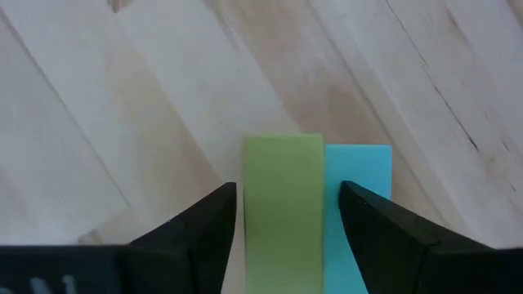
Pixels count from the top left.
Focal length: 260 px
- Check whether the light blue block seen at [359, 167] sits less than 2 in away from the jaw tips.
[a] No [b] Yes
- b
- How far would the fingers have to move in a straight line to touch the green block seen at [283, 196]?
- 1.2 cm
